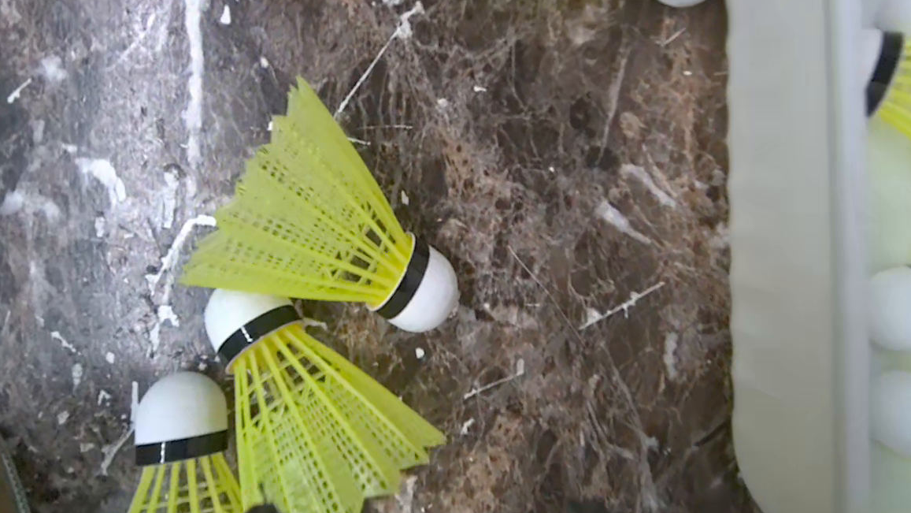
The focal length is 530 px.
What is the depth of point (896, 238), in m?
0.197
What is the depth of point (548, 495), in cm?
19.1
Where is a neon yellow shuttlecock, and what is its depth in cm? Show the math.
Position in the image: (330, 436)
Edge pixels: (209, 339), (367, 497)
Apparent size = sqrt((367 - 209)^2 + (497 - 339)^2) = 223 px
Physical size: about 6.5 cm
Distance = focal length * physical size / apparent size = 530 * 6.5 / 223 = 15.4 cm
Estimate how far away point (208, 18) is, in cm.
18.2
